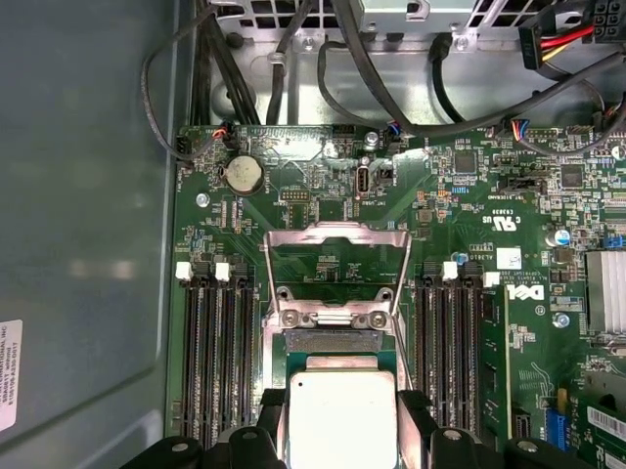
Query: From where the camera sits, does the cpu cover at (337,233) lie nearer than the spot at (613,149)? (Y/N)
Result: Y
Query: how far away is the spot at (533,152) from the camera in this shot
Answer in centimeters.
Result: Approximately 21 centimeters.
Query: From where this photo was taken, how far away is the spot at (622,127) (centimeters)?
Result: Roughly 21 centimeters from the viewpoint.
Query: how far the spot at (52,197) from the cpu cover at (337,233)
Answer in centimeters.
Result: Around 10 centimeters, point to point.
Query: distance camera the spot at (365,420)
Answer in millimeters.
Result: Its depth is about 147 millimeters.
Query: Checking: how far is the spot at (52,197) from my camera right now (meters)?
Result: 0.13 meters.
